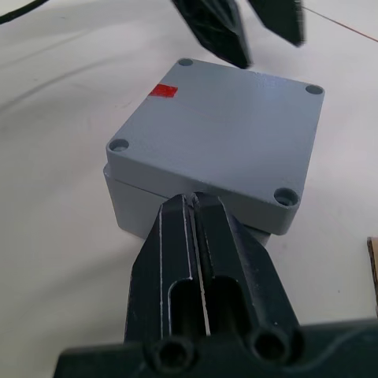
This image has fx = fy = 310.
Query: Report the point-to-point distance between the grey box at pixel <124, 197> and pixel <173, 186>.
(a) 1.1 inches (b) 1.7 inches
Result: a
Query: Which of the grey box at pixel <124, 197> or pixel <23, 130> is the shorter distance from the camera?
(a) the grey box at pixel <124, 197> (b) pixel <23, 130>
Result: a
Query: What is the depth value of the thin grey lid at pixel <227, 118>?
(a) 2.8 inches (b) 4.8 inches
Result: b
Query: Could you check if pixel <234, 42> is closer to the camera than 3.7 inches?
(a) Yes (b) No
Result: b
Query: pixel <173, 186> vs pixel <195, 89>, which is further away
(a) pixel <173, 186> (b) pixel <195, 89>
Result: b
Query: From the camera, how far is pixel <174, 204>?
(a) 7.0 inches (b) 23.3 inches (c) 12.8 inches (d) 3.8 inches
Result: d
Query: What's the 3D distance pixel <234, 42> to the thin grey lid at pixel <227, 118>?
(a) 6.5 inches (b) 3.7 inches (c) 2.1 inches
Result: c
